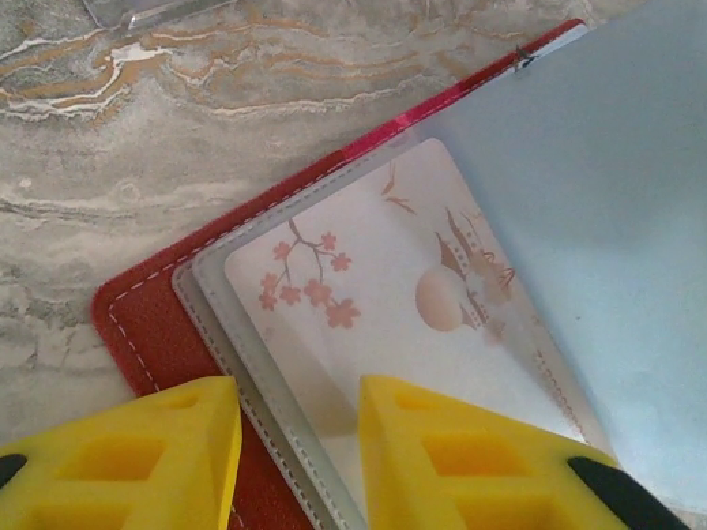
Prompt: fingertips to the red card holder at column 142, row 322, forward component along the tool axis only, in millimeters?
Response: about 5 mm

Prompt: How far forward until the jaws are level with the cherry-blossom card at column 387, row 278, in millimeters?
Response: about 18 mm

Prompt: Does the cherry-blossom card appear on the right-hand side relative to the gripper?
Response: yes

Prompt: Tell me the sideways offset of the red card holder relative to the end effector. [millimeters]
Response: left: 26 mm

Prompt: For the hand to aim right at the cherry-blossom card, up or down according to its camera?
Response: up

